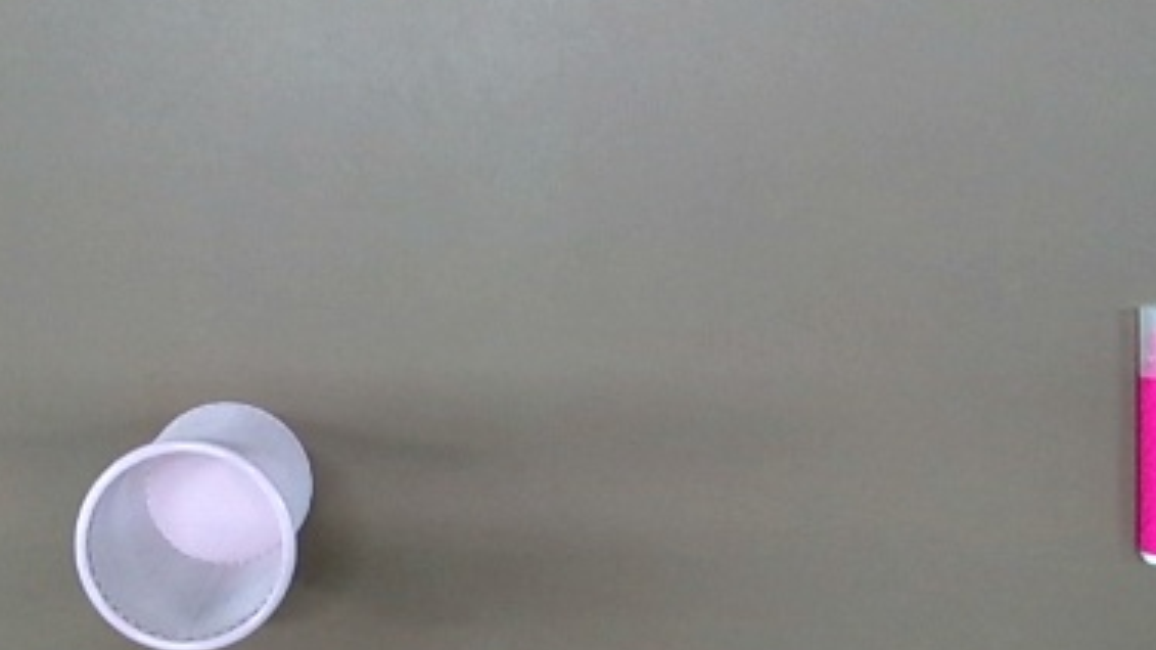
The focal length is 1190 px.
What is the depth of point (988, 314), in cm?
58.9
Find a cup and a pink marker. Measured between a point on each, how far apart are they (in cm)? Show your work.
Cup: pixel (185, 531), depth ≈ 58.6 cm
Pink marker: pixel (1154, 317), depth ≈ 58.8 cm
Gap across the image ≈ 49.3 cm
Depth gap = 58.8 - 58.6 = 0.2 cm
Distance = sqrt(gap across the image^2 + depth gap^2) = sqrt(49.3^2 + 0.2^2) = 49.3 cm
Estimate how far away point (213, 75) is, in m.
0.57
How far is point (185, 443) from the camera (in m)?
0.50
